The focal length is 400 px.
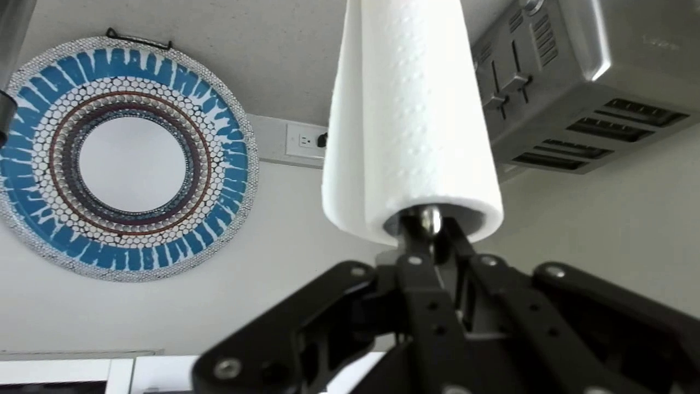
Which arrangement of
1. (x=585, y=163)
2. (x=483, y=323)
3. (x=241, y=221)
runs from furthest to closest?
(x=241, y=221)
(x=585, y=163)
(x=483, y=323)

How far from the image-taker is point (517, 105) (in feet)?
1.87

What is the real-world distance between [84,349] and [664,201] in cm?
100.4

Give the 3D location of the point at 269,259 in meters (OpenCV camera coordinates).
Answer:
(-0.174, 0.126, 0.838)

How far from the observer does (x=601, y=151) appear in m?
0.64

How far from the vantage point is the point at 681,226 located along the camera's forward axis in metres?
0.62

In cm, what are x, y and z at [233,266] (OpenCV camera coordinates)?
(-24.2, 13.7, 81.1)

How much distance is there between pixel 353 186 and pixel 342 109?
0.141 feet

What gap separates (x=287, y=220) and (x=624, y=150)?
631mm

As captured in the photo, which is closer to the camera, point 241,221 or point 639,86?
point 639,86

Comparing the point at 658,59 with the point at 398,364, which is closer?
the point at 398,364

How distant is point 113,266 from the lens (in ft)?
2.35

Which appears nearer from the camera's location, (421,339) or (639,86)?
(421,339)

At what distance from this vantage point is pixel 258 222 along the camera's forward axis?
853 millimetres

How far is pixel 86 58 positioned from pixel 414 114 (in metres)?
0.71

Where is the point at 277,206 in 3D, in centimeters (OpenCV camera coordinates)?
(-16.5, 1.7, 87.5)

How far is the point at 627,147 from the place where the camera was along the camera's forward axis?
24.50 inches

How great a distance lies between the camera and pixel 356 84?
19.7 centimetres

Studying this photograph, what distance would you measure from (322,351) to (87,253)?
0.76 metres

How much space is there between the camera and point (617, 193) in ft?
2.39

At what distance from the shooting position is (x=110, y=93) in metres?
0.68

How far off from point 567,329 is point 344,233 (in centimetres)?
82.1

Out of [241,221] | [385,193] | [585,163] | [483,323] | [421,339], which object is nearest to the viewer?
[421,339]
